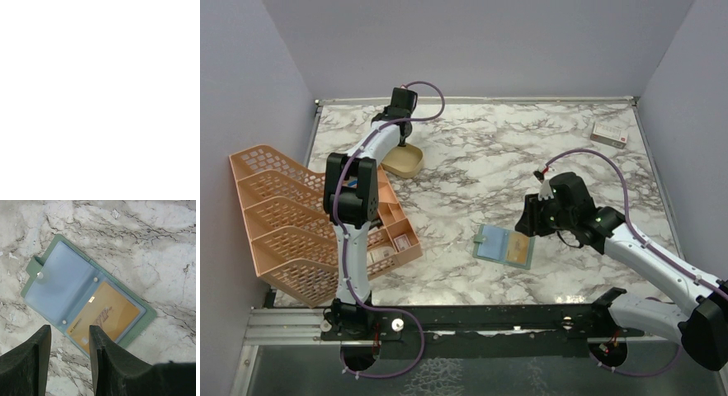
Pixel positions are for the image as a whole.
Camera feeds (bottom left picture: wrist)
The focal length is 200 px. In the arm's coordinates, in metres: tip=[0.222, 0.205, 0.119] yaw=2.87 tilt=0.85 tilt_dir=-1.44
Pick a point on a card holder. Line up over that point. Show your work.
Card holder: at (55, 286)
Where the gripper would land: (104, 311)
Offset right in the picture ≈ -0.061 m
Offset up in the picture ≈ 0.029 m
Picture right, in the arm's axes = (cos(yaw), sin(yaw)) = (cos(2.87), sin(2.87)) = (-0.963, 0.268)
Picture up, in the arm's axes = (-sin(yaw), cos(yaw)) = (-0.268, -0.963)
Move = offset right × picture right + offset up × picture up = -0.061 × (-0.963, 0.268) + 0.029 × (-0.268, -0.963) = (0.051, -0.044) m
New position = tip + move = (0.222, 0.205) + (0.051, -0.044) = (0.273, 0.161) m
Distance to move = √(0.051² + (-0.044)²) = 0.067 m
Lined up before the move (within 0.02 m)? 0.067 ≥ 0.02, so no
